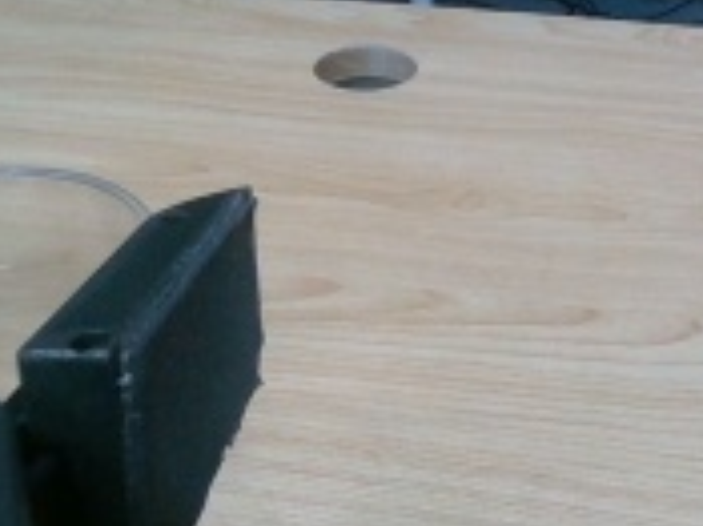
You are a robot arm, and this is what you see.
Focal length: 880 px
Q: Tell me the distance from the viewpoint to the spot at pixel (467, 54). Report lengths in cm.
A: 43.2 centimeters
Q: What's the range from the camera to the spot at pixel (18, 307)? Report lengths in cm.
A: 18.9 centimeters
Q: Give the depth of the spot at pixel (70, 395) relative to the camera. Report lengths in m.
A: 0.075 meters
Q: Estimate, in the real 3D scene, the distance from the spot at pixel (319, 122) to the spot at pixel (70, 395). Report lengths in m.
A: 0.312 meters
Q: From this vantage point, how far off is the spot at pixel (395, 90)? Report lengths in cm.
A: 40.3 centimeters
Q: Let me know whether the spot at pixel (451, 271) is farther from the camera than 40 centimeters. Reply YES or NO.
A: NO
